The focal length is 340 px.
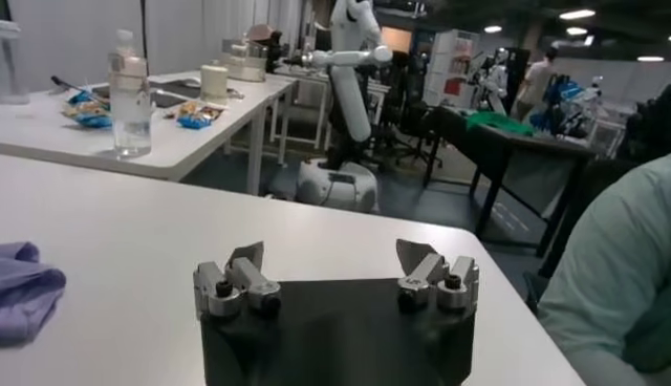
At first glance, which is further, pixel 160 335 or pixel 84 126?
pixel 84 126

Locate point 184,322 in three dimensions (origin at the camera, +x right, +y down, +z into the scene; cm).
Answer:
(-15.8, 13.0, 34.8)

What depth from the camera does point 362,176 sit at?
2372 millimetres

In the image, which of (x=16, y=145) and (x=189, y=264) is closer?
(x=189, y=264)

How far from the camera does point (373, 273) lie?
0.477 meters

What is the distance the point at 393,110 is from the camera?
3.658 meters

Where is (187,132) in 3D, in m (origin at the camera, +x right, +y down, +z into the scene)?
(-0.397, -0.160, 0.893)

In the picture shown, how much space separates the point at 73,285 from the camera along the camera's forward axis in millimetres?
368

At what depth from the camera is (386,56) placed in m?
1.707

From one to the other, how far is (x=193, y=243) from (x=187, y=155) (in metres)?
0.335

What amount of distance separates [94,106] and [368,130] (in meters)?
1.510

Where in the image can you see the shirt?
(23, 294)

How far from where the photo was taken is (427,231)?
619mm

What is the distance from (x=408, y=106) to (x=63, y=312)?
11.479 feet

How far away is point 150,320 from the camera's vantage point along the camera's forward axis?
0.343 m

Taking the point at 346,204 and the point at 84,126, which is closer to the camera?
the point at 84,126

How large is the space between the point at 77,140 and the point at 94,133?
6.5 cm

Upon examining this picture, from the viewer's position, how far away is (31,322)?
11.94 inches
